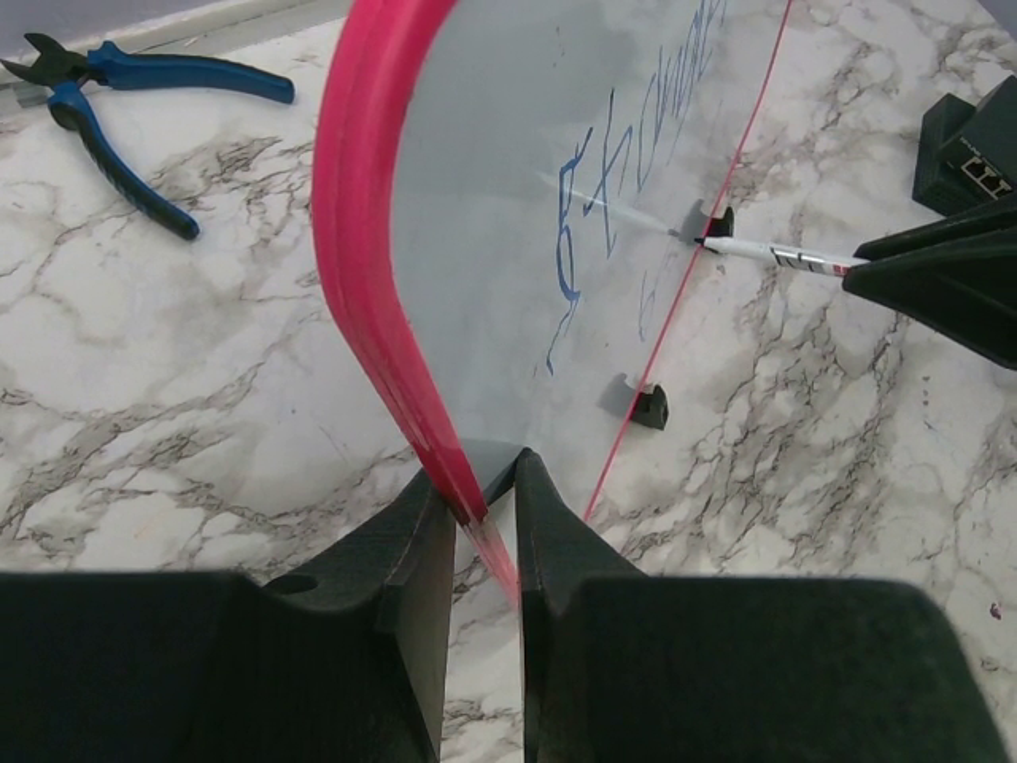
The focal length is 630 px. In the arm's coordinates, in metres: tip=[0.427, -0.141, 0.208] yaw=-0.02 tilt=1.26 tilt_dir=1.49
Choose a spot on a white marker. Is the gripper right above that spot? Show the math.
White marker: at (796, 258)
Where the gripper would land: (485, 468)
Error right in the image: about 0.160 m
Error up in the image: about 0.130 m
Image right, in the arm's axes = (cos(yaw), sin(yaw)) = (cos(-0.02), sin(-0.02)) = (1.000, -0.020)
Image up, in the arm's axes = (-sin(yaw), cos(yaw)) = (0.020, 1.000)
Move = error right * image right + error up * image up = 0.160 * (1.000, -0.020) + 0.130 * (0.020, 1.000) = (0.163, 0.127) m
New position = tip + move = (0.427, -0.141) + (0.163, 0.127) = (0.590, -0.014) m
Distance to move = sqrt(0.163^2 + 0.127^2) = 0.207 m
Lined up (within 0.02 m)? 0.207 >= 0.02, so no
